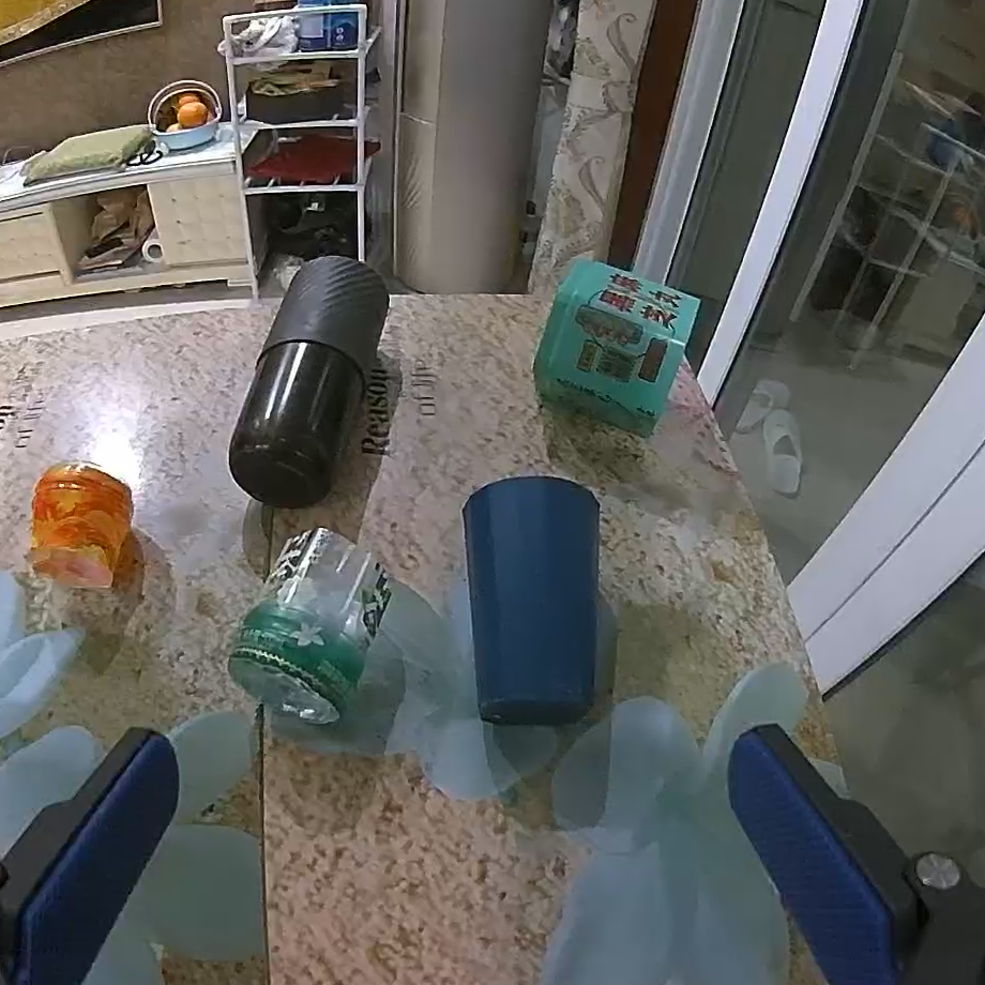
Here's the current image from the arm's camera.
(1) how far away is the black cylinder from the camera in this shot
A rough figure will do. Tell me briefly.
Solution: 38 cm from the camera.
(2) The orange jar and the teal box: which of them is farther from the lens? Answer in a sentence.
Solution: The teal box is further.
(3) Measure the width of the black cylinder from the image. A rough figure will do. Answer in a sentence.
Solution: It measures about 7 cm.
